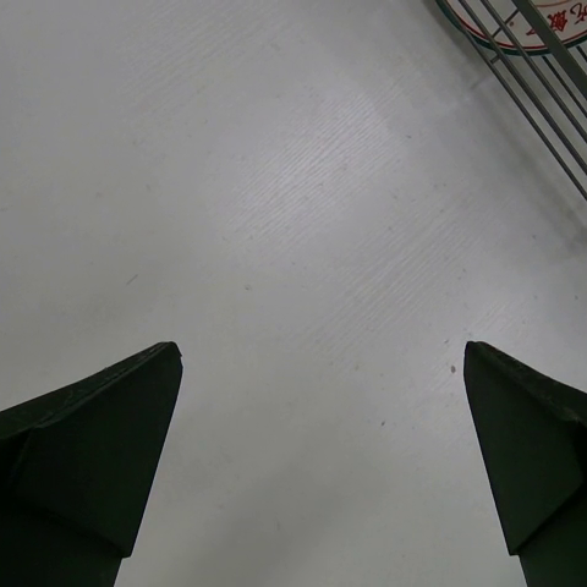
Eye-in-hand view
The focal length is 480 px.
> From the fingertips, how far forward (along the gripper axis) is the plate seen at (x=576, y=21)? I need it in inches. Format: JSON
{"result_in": 10.4}
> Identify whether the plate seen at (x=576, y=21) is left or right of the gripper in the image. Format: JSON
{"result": "right"}
